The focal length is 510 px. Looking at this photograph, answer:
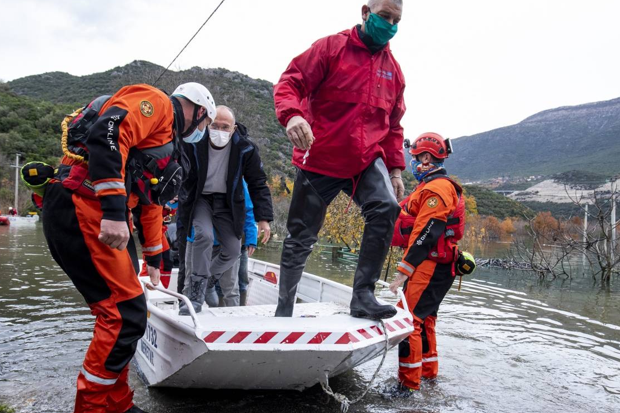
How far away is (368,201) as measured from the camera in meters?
3.72

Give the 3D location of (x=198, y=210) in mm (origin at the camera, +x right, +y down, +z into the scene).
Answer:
(-1121, 44, 5158)

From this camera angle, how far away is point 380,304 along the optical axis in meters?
3.63

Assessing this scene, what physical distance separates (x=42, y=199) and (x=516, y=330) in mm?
6515

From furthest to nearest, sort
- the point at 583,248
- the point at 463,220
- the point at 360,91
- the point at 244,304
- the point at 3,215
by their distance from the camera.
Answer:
the point at 3,215
the point at 583,248
the point at 244,304
the point at 463,220
the point at 360,91

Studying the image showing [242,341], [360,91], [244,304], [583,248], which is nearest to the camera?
[242,341]

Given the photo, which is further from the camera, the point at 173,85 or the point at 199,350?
the point at 173,85

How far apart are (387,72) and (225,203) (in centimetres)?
225

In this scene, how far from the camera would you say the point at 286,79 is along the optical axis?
138 inches

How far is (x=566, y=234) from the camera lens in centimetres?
1887

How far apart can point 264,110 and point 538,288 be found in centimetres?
5298

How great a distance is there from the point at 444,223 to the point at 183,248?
3.00 m

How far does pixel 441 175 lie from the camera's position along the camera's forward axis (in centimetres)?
451

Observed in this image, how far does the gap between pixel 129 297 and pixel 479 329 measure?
18.5 feet

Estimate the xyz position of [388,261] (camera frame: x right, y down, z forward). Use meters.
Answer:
(2.32, 1.61, 14.74)

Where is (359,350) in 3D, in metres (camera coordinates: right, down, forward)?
(0.32, 0.92, 3.23)

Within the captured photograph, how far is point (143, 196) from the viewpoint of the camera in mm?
3363

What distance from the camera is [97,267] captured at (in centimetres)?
289

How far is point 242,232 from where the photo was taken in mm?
5304

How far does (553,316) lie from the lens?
8.86 metres

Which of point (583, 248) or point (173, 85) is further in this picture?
point (173, 85)

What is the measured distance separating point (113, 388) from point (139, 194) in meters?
1.22

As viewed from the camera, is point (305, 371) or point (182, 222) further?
point (182, 222)
